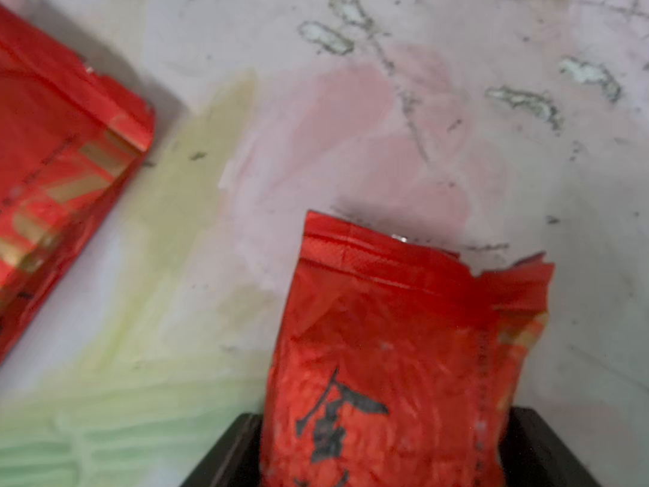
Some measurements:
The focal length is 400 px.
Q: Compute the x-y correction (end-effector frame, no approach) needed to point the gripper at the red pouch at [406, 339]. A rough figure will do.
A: 0.00 m to the right and 0.03 m up, then it's aligned.
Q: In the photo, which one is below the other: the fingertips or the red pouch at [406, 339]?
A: The fingertips appear below the red pouch at [406, 339] in the photo.
